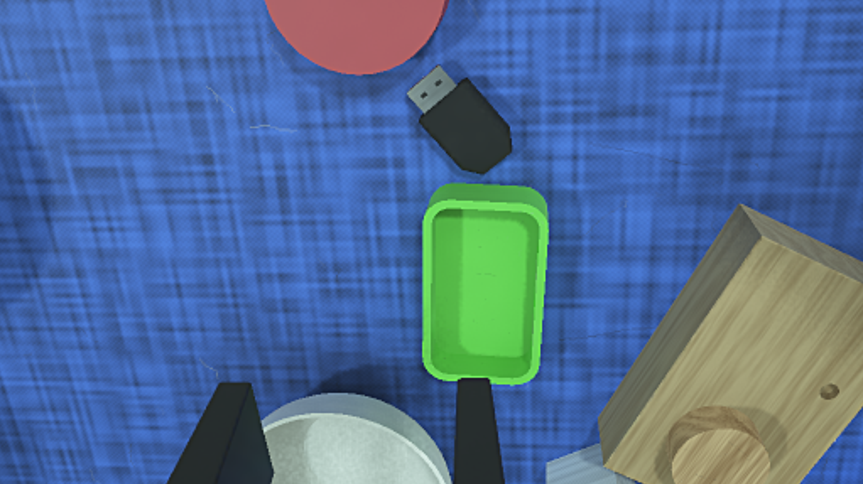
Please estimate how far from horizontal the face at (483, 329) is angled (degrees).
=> Around 0 deg
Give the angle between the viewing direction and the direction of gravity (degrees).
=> Around 25 deg
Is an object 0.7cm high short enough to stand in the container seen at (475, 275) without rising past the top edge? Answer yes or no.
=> Yes
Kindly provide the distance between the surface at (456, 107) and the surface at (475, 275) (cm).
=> Around 6.3cm
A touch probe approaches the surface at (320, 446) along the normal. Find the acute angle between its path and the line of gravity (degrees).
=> Around 0 deg
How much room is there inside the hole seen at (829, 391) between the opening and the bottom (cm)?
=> Around 0.3cm
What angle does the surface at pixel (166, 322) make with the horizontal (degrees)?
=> Around 0 deg
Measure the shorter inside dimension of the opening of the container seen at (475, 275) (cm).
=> Around 3.5cm
